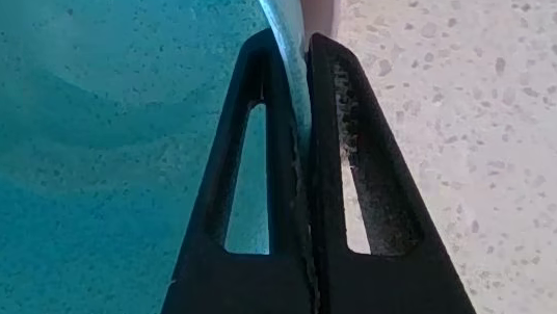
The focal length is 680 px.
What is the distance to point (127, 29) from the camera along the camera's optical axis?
163 millimetres

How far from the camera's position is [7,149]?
170mm

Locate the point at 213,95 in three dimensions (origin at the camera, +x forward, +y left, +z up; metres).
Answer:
(0.166, 0.017, 0.016)

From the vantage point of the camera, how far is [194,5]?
15.8 centimetres

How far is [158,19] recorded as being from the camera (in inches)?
6.35

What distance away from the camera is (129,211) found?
169 mm

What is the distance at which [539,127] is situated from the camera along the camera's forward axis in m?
0.239

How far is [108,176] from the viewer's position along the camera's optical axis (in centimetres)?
17.3

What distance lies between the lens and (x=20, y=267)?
0.523 ft

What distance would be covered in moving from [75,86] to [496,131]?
0.469ft

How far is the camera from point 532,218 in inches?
10.22

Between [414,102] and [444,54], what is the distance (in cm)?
1.8

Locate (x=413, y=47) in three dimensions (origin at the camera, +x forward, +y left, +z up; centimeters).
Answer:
(21.4, -4.2, 3.5)

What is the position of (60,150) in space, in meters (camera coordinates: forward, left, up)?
(0.173, 0.057, 0.002)
